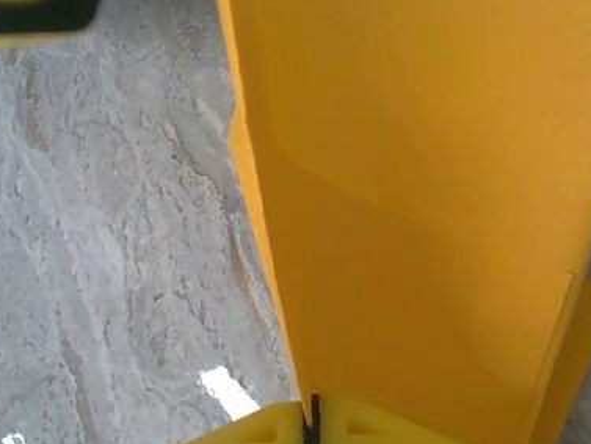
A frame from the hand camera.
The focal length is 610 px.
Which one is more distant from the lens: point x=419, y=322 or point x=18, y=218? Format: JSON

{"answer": "point x=18, y=218"}

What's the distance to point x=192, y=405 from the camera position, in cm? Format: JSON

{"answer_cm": 14.3}

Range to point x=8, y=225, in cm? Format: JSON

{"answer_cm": 18.7}

